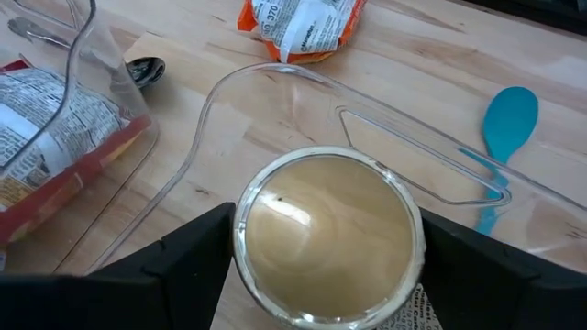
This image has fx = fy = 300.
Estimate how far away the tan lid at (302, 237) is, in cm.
8.8
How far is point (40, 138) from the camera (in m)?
0.179
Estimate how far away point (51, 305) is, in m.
0.035
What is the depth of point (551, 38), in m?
0.280
